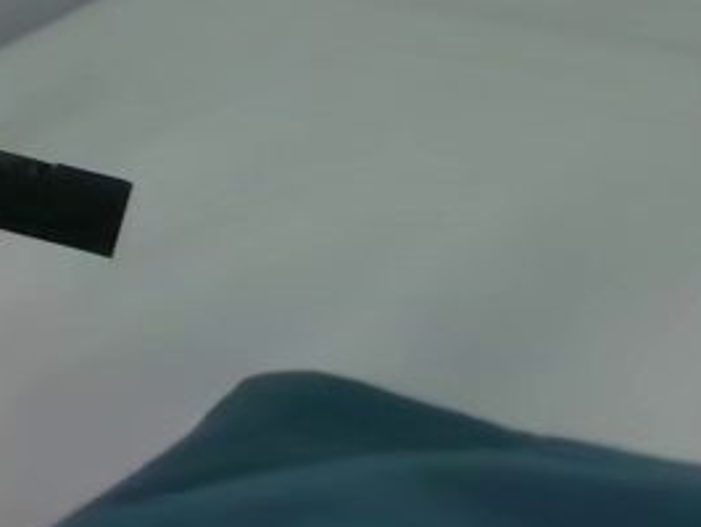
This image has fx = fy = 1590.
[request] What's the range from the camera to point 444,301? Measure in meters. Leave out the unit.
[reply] 0.498
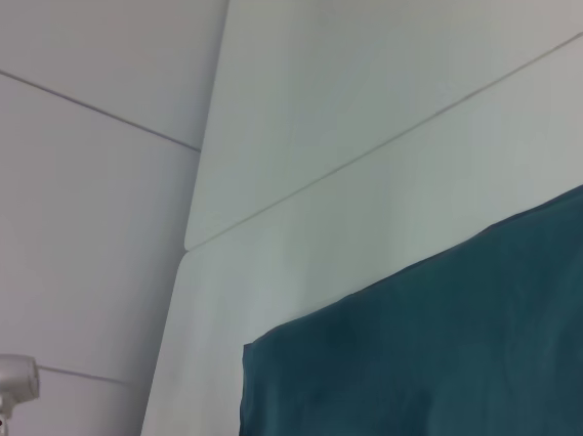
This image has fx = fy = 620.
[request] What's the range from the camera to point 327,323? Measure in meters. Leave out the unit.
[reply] 0.546
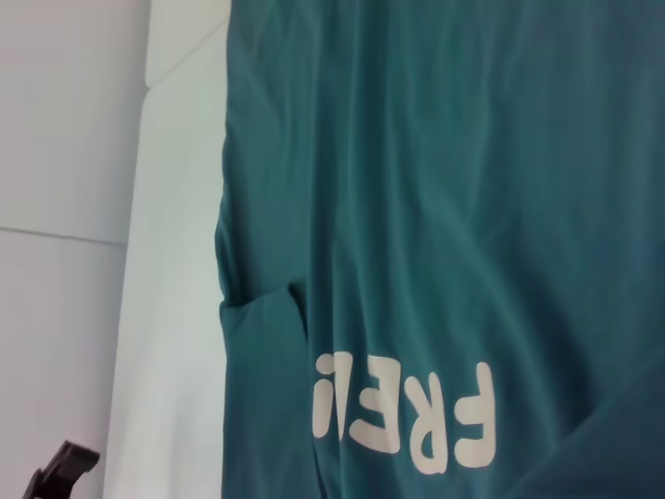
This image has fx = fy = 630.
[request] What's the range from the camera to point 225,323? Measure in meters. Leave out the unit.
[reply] 0.505
